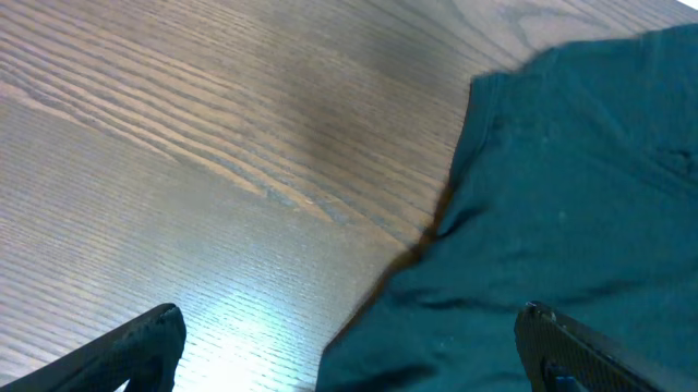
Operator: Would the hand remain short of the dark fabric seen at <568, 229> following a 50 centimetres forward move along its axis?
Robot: No
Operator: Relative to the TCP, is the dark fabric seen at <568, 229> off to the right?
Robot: Yes
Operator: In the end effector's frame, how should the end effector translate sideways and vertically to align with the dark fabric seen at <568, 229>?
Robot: Right 20.2 centimetres, down 9.9 centimetres
